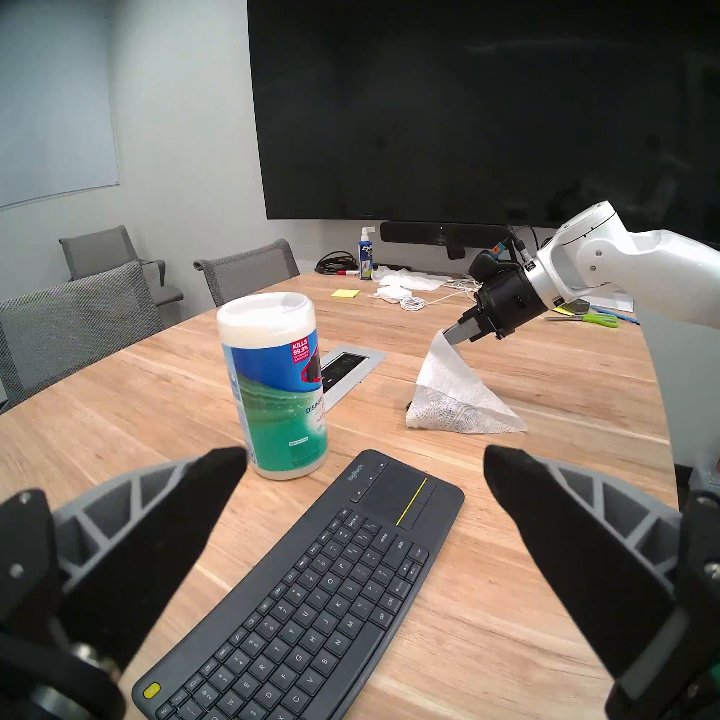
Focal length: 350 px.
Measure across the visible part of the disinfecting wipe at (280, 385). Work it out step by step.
Physical size ≈ 9.9 cm
Edges: (232, 391), (321, 381)
Apparent size = √((321 - 232)² + (391 - 381)²) = 90 px
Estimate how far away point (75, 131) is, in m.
1.803
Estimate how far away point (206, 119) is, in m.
1.621
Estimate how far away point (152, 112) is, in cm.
177.7
